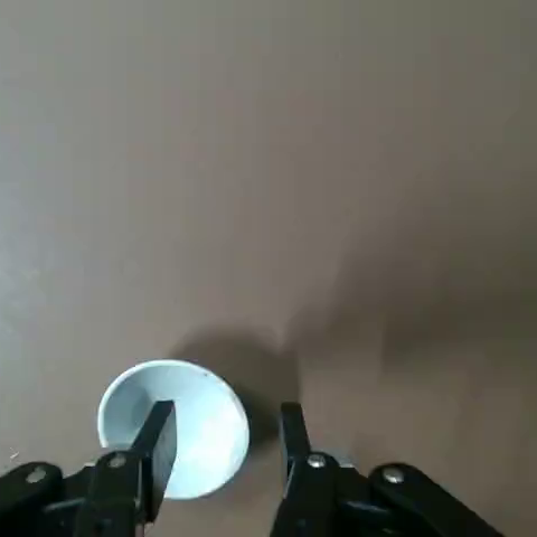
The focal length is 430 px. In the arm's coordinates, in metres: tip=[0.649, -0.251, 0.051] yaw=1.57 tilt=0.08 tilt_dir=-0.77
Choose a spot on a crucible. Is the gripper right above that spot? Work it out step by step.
Crucible: pixel (209, 432)
Where the gripper would land: (236, 390)
Gap right in the picture: about -0.012 m
Gap up in the picture: about -0.022 m
Picture right, in the arm's axes = (cos(yaw), sin(yaw)) = (cos(1.57), sin(1.57)) = (0.001, 1.000)
Picture up, in the arm's axes = (-sin(yaw), cos(yaw)) = (-1.000, 0.001)
Move = gap right * picture right + gap up * picture up = -0.012 * (0.001, 1.000) + (-0.022) * (-1.000, 0.001) = (0.022, -0.012) m
Goal = tip + move = (0.649, -0.251) + (0.022, -0.012) = (0.671, -0.263) m
Length of the move = sqrt(0.022^2 + (-0.012)^2) = 0.025 m
Lined up (within 0.02 m)? 0.025 >= 0.02, so no
